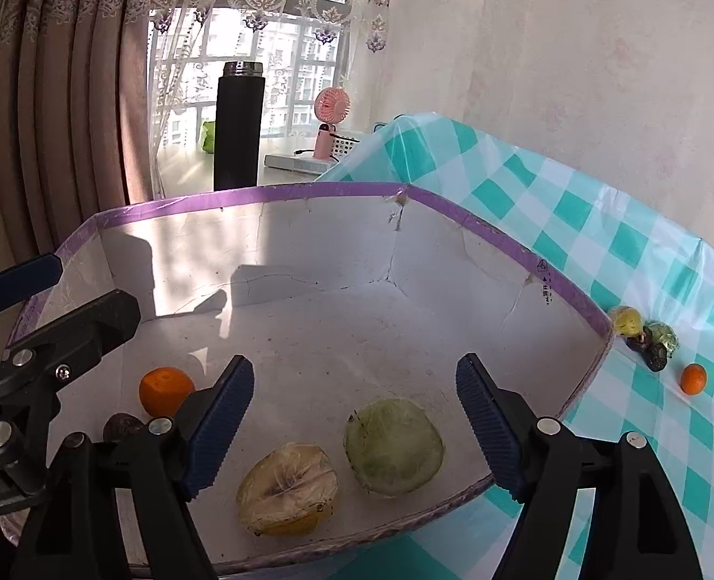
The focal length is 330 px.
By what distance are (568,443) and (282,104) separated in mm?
1179

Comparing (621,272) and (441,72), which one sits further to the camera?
(441,72)

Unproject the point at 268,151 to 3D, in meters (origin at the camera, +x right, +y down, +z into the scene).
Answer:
(-0.246, -0.380, 0.829)

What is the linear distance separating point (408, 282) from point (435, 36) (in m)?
0.822

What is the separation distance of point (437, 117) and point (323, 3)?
817 millimetres

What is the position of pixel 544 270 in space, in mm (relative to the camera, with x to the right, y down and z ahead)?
(140, -14, 217)

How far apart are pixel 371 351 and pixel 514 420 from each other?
21.8cm

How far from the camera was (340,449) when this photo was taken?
0.209 m

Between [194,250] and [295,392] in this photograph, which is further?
[194,250]

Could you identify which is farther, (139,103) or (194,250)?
(139,103)

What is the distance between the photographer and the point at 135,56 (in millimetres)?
401

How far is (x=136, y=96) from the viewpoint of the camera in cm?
45.1

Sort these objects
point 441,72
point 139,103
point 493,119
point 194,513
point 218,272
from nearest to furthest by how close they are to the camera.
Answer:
point 194,513
point 218,272
point 139,103
point 441,72
point 493,119

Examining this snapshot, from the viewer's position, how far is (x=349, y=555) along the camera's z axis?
0.475 ft

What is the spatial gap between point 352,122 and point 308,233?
0.923 metres

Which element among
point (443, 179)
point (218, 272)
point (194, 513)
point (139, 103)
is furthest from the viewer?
point (139, 103)

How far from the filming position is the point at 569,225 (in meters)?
0.448

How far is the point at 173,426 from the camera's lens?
6.9 cm

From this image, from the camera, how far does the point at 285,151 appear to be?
85.7 centimetres

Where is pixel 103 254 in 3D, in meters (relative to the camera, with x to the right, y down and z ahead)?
(-0.212, -0.027, 0.214)

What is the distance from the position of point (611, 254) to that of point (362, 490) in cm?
49.4

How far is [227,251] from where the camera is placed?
28.4 cm

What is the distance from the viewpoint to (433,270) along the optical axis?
0.321 m
